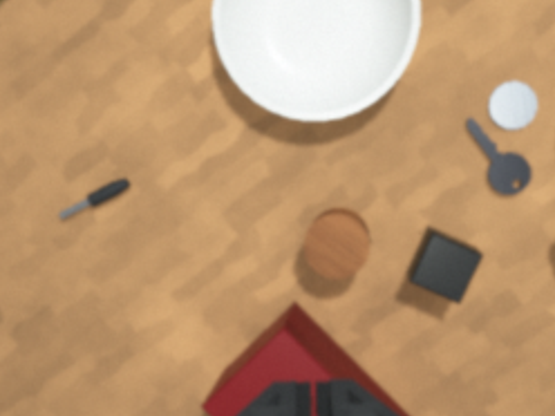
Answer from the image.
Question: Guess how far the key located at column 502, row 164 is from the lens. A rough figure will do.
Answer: 33 cm

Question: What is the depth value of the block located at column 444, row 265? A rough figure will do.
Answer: 31 cm

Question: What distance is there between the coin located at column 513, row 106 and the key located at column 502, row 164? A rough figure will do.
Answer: 3 cm

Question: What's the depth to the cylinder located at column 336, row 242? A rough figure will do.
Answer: 32 cm

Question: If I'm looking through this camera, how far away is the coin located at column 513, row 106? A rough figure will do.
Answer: 32 cm

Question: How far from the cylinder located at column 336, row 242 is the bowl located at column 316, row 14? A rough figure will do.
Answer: 11 cm

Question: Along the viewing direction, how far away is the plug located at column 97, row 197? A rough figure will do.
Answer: 35 cm

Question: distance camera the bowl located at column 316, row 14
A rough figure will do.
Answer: 33 cm

